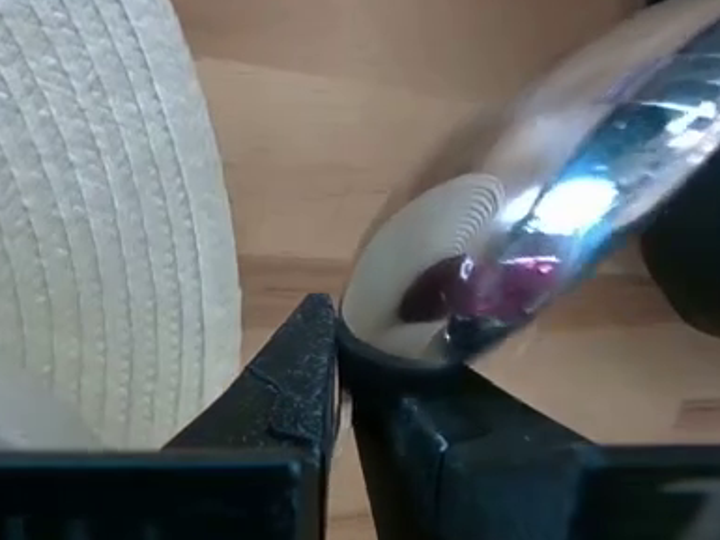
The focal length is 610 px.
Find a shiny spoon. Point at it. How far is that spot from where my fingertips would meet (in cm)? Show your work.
Where the fingertips would meet: at (353, 330), depth ≈ 10.9 cm
Shiny spoon: at (556, 170), depth ≈ 6.7 cm
Forward = object depth - fingertip depth = 6.7 - 10.9 = -4.2 cm
Right of the fingertips ≈ 1.9 cm
Down from the fingertips ≈ -2.5 cm
Total distance = √(forward² + right² + down²) = √((-4.2)² + 1.9² + (-2.5)²) = 5.2 cm
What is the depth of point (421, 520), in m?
0.067
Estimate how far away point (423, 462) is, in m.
0.066
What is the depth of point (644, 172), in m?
0.066
